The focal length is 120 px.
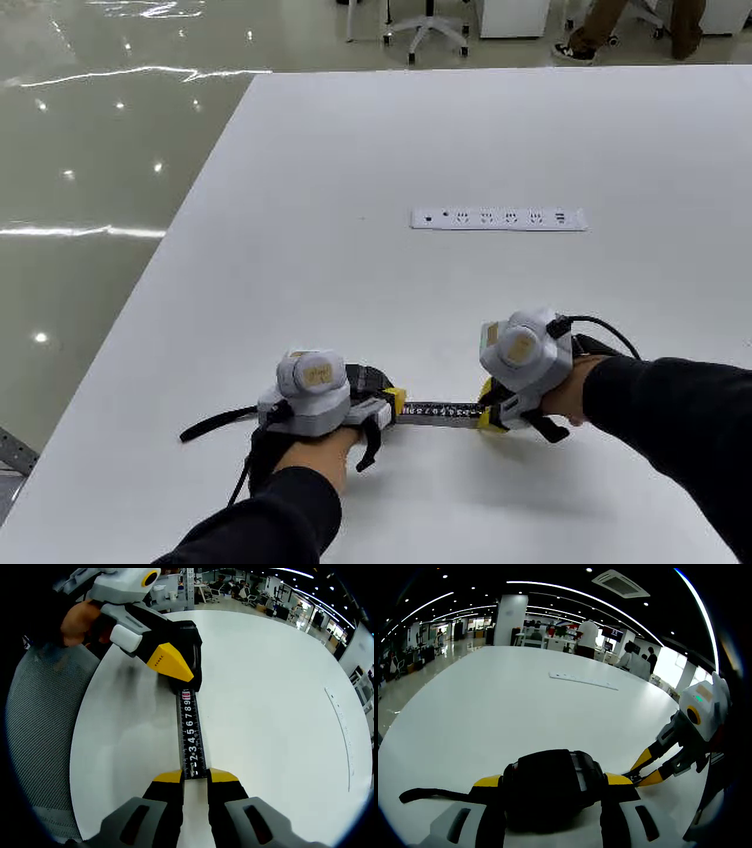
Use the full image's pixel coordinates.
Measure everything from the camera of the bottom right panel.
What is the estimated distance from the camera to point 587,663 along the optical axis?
0.73m

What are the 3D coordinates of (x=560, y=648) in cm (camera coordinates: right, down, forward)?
(4.4, -177.2, 287.3)

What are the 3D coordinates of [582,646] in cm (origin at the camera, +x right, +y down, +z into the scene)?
(51.2, -151.3, 231.5)

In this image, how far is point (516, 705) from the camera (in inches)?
9.53

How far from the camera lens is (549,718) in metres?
0.23

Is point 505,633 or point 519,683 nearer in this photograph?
point 519,683

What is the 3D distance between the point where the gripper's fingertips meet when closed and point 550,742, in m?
0.08

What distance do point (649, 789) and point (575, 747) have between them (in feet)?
0.53

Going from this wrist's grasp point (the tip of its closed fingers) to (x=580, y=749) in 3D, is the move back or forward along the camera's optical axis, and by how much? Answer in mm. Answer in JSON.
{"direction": "forward", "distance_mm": 76}

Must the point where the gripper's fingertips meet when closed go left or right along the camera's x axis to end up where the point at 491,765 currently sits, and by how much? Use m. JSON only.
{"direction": "left", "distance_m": 0.089}

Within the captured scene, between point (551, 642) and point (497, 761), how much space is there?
10.694 feet

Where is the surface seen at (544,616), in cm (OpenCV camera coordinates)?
(-70.6, -524.7, 493.4)

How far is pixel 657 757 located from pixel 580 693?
265mm

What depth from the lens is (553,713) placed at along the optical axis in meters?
0.25

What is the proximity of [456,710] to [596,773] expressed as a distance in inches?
10.05

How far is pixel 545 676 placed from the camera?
1.289 ft

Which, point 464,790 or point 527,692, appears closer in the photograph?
point 464,790

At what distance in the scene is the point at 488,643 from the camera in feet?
13.18

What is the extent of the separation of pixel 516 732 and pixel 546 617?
708.5 cm

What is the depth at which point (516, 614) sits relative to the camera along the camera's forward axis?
3633 mm

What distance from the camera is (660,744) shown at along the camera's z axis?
0.15 m

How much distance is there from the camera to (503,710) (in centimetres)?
21.8

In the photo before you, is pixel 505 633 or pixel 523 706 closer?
pixel 523 706

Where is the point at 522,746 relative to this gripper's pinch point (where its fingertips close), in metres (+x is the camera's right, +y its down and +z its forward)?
(-0.055, -0.015, 0.056)

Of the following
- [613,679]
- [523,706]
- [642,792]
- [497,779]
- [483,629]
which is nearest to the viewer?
[497,779]

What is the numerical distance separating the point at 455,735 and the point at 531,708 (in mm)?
155

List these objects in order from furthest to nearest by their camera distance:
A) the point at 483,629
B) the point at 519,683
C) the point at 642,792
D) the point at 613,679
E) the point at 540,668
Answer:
the point at 483,629, the point at 613,679, the point at 540,668, the point at 519,683, the point at 642,792
